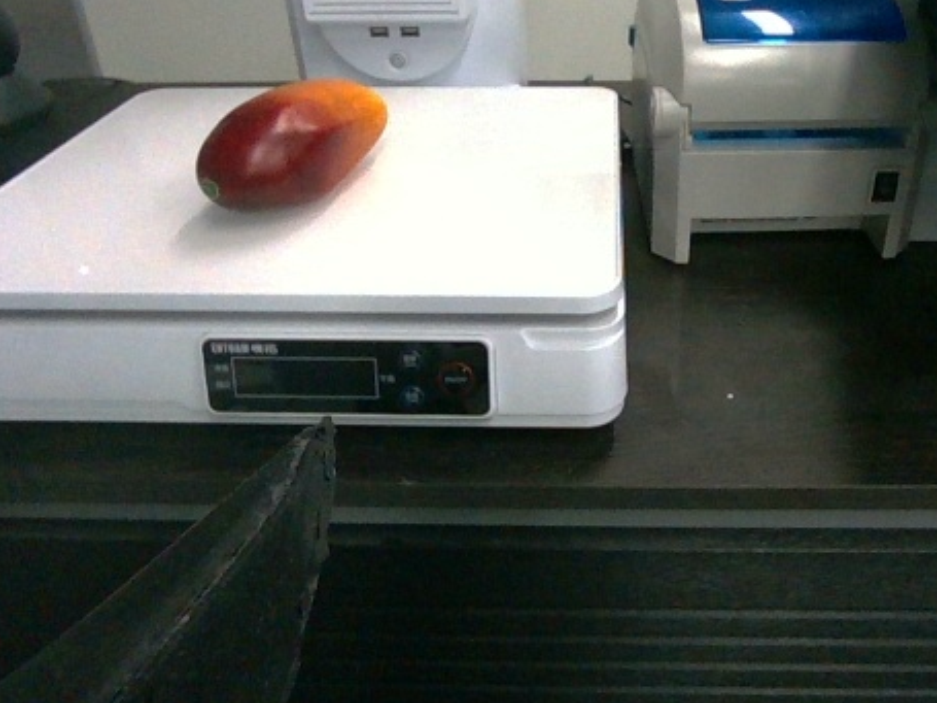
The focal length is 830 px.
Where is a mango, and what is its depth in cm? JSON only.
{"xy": [291, 143], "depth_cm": 41.5}
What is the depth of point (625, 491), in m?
0.388
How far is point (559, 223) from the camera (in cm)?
42.5
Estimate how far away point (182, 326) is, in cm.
37.7
